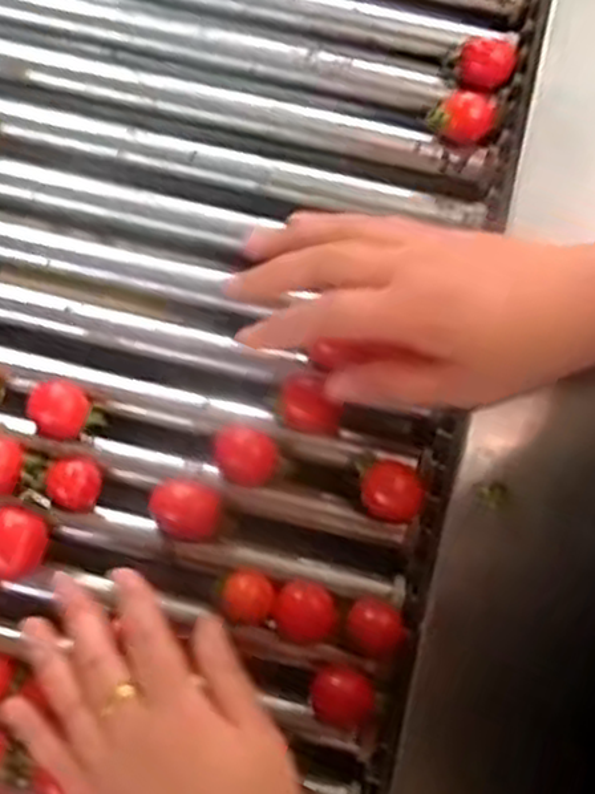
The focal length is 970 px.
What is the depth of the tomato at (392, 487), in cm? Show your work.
Edge pixels: (359, 491), (424, 491)
Physical size ≈ 3.1 cm
Apparent size = 424 − 359 = 65 px
Distance from the camera = focal length × physical size / apparent size = 970 × 3.1 / 65 = 46.3 cm
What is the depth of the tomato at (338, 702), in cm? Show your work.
Edge pixels: (342, 665), (342, 730)
Physical size ≈ 3.0 cm
Apparent size = 730 − 665 = 65 px
Distance from the camera = focal length × physical size / apparent size = 970 × 3.0 / 65 = 44.8 cm
